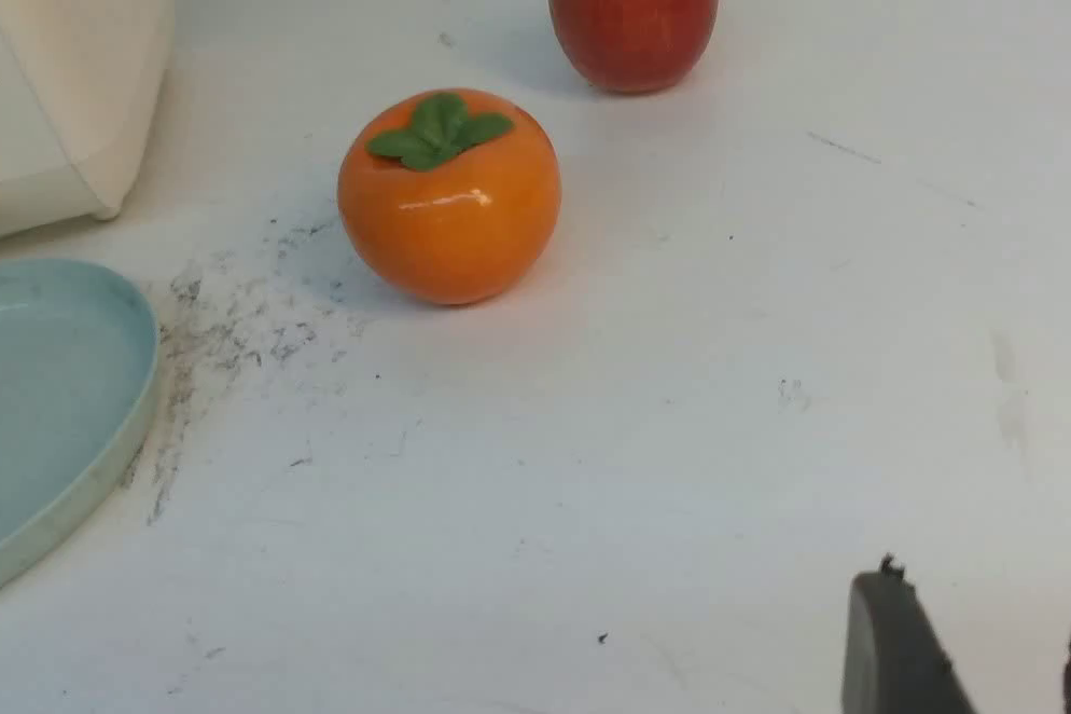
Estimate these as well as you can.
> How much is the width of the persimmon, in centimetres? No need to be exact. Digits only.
8
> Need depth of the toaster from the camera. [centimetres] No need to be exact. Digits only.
39
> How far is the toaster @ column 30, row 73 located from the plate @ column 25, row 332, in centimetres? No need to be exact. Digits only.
10
